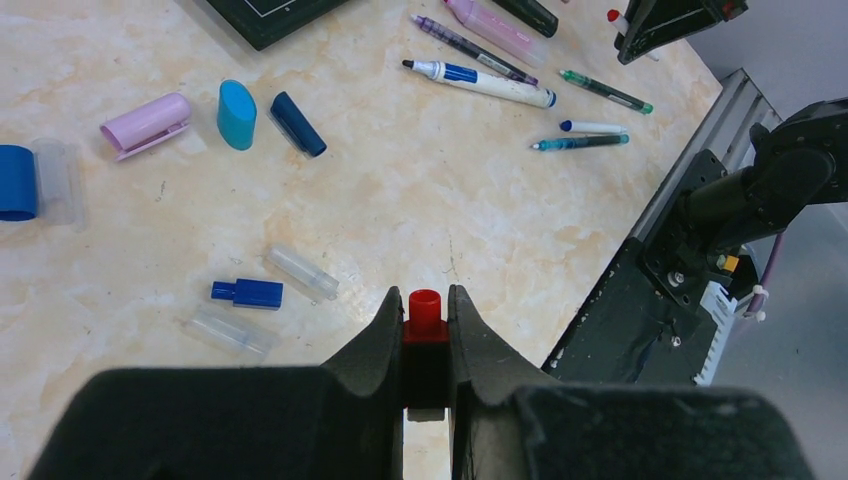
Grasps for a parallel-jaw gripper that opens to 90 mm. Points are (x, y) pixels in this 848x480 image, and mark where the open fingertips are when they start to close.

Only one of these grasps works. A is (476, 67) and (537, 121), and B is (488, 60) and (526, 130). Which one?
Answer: B

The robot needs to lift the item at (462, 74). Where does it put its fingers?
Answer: [[480, 67], [483, 109]]

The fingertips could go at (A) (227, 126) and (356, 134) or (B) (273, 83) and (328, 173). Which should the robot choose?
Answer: B

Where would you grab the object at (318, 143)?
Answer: [[252, 82], [338, 177]]

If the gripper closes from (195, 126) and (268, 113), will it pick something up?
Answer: Yes

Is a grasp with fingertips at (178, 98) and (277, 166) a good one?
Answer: No

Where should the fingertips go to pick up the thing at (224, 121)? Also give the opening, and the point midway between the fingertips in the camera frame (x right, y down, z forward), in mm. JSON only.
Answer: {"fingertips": [[201, 133], [267, 116]], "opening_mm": 38, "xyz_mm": [-110, -65, 242]}

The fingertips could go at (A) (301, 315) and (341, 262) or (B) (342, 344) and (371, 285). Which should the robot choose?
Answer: A

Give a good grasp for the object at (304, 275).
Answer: [[240, 252], [359, 294]]

